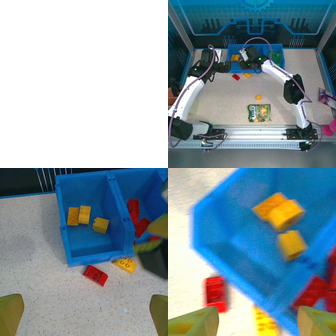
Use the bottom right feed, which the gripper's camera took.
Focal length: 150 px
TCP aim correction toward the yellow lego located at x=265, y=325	right 13mm, down 113mm
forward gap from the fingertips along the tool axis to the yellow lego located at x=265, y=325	84mm
